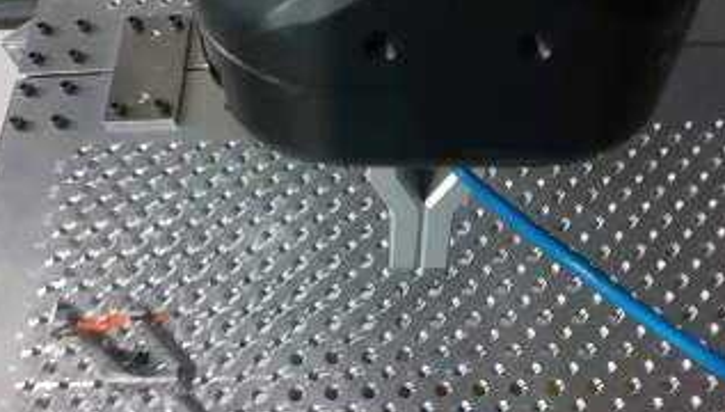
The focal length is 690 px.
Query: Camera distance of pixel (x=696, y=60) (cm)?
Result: about 47.9 cm
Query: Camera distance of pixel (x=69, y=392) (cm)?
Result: about 38.8 cm
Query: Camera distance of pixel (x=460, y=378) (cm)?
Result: about 37.7 cm
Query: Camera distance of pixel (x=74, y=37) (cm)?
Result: about 52.7 cm
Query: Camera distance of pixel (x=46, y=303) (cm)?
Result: about 41.7 cm
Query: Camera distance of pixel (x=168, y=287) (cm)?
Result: about 41.6 cm
